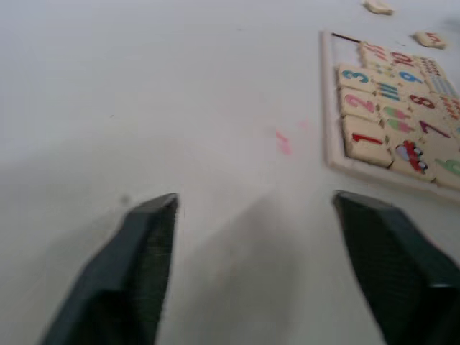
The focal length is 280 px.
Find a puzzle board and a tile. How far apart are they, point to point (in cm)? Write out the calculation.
Puzzle board: pixel (392, 102), depth ~ 21.3 cm
Tile: pixel (353, 77), depth ~ 22.4 cm
Difference across the image ~ 3.3 cm
Depth difference = 22.4 - 21.3 = 1.1 cm
Distance = sqrt(difference across the image**2 + depth difference**2) = sqrt(3.3**2 + 1.1**2) = 3.5 cm
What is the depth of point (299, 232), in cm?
12.6
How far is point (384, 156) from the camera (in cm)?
16.5
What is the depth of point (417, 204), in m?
0.155
